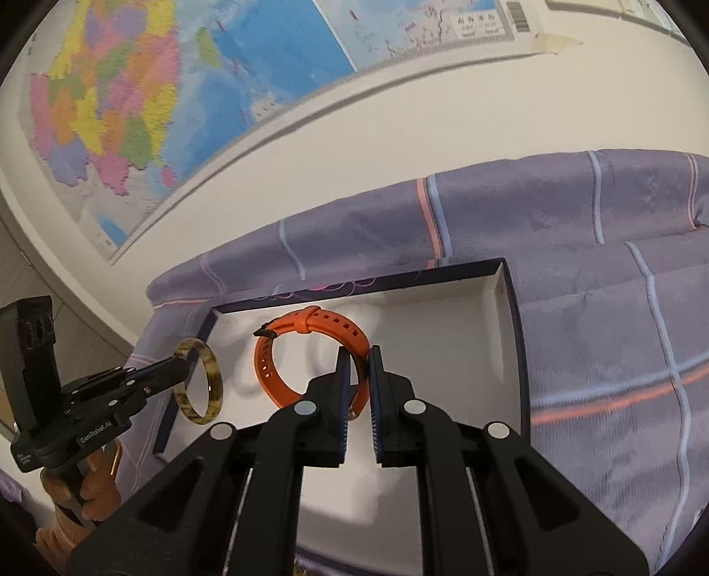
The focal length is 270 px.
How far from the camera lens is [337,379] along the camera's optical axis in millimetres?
97

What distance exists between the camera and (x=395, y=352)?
0.182 metres

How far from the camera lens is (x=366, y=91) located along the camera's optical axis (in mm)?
185

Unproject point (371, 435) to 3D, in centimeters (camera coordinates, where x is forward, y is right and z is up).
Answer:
(15.1, 0.9, -9.3)

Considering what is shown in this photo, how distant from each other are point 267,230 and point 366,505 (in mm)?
300

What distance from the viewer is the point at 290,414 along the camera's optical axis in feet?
0.242

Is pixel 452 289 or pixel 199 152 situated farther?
pixel 199 152

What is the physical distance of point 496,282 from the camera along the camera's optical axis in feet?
0.553

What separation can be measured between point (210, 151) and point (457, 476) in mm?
339

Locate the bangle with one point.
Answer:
[208,377]

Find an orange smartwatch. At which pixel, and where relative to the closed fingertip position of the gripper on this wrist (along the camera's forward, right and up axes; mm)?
[306,326], offset (-2, -25, 17)

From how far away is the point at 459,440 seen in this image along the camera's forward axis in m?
0.061

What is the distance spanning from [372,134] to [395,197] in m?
0.063

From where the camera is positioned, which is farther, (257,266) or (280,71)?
(257,266)

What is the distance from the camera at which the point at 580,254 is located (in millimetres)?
153

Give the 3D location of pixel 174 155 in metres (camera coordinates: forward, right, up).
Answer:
(0.255, -0.228, 0.163)

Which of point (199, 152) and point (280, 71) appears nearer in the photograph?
point (280, 71)

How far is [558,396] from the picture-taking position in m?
0.113

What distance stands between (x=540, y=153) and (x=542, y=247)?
0.296ft
